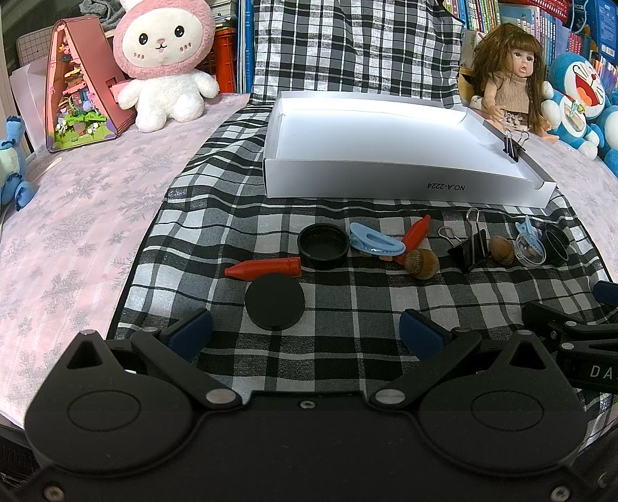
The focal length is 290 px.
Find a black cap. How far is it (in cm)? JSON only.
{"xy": [323, 246], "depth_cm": 18.9}
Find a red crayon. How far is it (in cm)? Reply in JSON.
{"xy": [264, 268], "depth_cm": 17.0}
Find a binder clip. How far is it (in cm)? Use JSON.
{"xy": [469, 247], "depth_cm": 17.9}
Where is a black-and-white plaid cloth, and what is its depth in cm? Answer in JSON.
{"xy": [347, 309], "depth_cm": 16.2}
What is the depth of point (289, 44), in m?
0.41
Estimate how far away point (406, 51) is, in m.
0.42
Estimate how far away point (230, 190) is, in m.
0.24
